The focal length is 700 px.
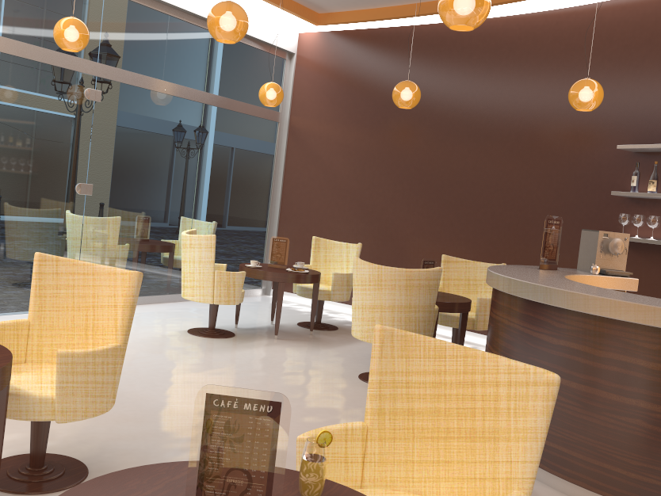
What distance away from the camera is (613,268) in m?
5.65

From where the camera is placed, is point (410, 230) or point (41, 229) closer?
point (41, 229)

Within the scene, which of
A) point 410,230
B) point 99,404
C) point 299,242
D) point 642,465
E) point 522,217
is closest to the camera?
point 99,404

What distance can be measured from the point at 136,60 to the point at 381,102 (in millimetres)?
3199

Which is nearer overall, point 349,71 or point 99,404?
point 99,404

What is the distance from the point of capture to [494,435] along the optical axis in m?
2.30

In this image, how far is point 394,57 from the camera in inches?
358

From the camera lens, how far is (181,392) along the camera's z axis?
492 centimetres

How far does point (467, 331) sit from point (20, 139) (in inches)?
212

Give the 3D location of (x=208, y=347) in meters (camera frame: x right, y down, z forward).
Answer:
(-1.12, 0.91, 6.42)

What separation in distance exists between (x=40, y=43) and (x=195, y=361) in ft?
11.5

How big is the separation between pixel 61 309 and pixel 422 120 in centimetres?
614

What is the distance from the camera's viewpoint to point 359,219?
939cm

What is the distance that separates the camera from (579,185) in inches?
292

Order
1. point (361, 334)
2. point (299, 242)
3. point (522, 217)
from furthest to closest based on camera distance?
point (299, 242) > point (522, 217) > point (361, 334)

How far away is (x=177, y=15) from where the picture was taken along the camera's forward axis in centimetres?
814

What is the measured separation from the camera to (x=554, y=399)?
2001mm

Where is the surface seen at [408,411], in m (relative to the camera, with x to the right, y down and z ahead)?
(0.27, 0.57, 2.49)

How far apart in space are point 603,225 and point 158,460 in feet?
17.2

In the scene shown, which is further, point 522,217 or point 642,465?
point 522,217

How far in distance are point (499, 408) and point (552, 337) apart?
1793mm

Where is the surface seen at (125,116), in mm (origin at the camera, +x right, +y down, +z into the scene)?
(-2274, -1464, 7703)

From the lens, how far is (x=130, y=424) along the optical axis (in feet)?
13.6
